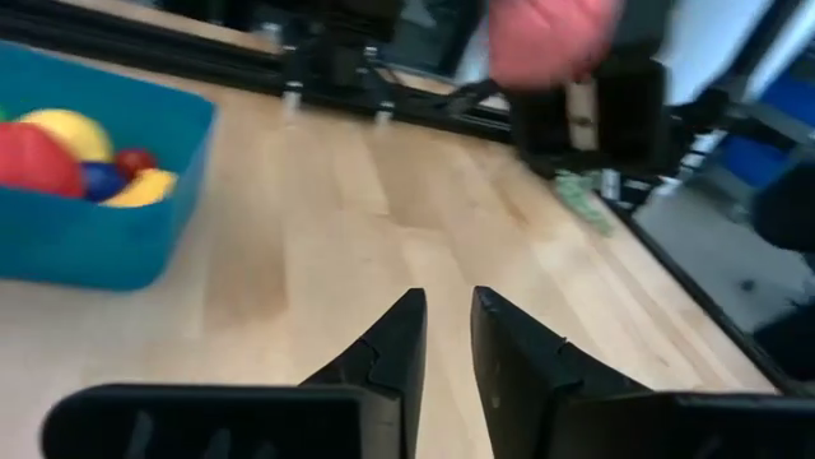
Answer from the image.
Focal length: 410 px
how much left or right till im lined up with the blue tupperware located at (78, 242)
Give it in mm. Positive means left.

+166

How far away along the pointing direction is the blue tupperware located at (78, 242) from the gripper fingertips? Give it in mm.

81

